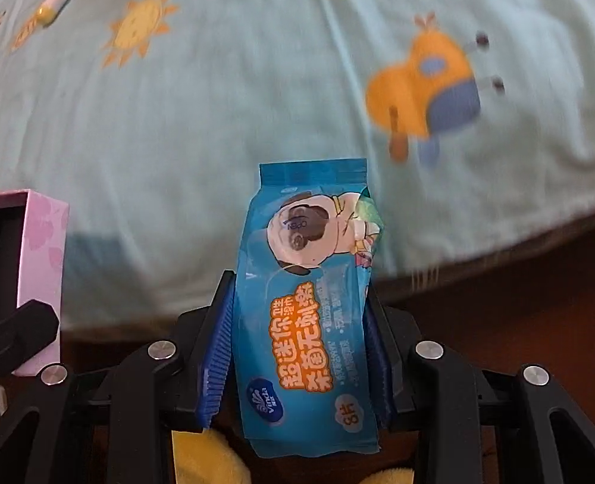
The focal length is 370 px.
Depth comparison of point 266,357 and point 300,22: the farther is point 300,22.
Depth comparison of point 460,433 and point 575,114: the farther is point 575,114.
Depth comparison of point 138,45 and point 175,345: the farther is point 138,45.
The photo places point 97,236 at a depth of 17.1 cm.
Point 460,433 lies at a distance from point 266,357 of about 6.0 cm.
